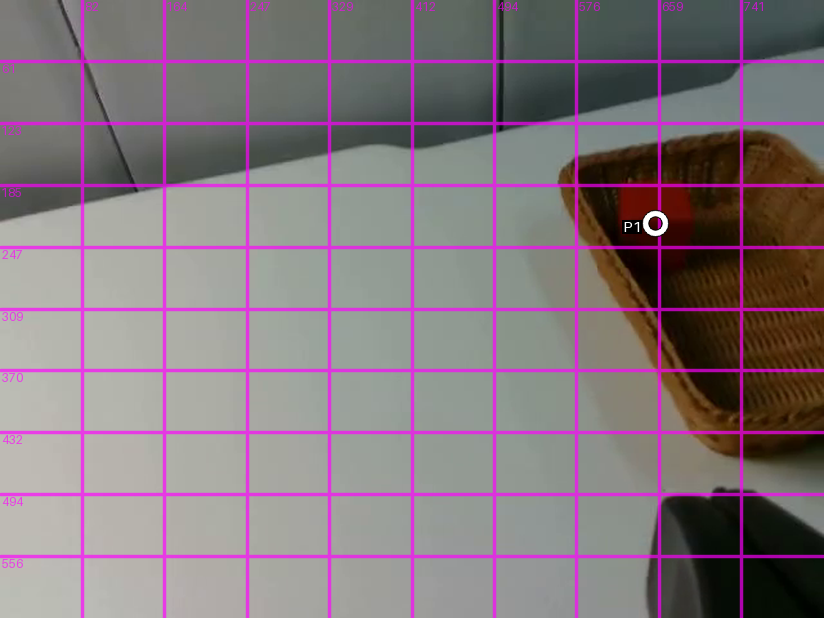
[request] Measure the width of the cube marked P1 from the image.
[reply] Approx. 5.3 cm.
